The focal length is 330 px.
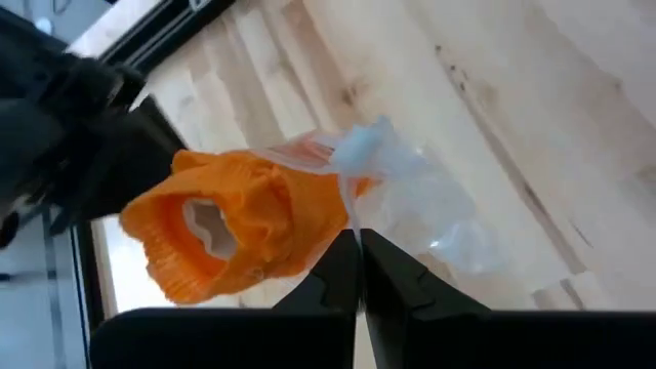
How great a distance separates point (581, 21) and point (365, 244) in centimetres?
30.8

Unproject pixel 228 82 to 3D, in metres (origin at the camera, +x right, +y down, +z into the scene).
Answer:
(-0.127, -0.131, 0.410)

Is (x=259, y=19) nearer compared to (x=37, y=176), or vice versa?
(x=37, y=176)

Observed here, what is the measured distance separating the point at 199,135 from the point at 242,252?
33.9 centimetres

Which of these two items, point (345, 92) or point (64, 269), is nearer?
point (345, 92)

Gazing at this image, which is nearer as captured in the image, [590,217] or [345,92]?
[590,217]

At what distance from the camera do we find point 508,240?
0.260 metres

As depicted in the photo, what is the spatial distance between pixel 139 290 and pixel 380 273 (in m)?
0.418

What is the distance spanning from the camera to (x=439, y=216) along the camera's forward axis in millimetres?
284

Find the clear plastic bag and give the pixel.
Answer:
(411,195)

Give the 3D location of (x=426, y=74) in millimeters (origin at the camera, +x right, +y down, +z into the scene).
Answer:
(91, -107, 313)

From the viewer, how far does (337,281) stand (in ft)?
0.225

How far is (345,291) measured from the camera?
6.5 cm

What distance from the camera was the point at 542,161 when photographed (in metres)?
0.262

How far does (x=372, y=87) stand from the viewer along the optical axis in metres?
0.332

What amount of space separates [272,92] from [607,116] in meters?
0.311

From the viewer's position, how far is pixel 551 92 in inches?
10.59

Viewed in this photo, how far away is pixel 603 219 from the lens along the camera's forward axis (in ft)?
0.786
